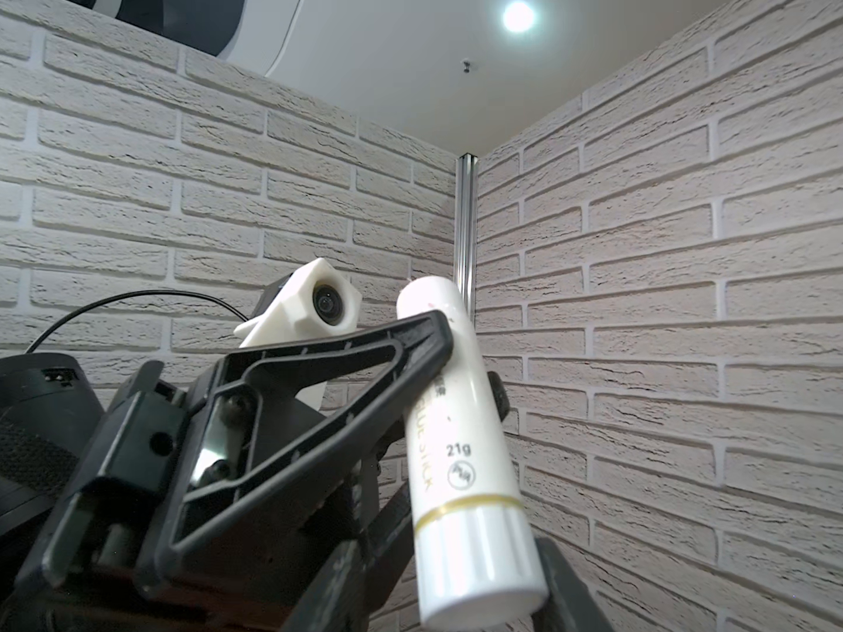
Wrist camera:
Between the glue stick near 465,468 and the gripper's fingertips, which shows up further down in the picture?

the gripper's fingertips

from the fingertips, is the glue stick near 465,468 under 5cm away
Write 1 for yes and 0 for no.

1

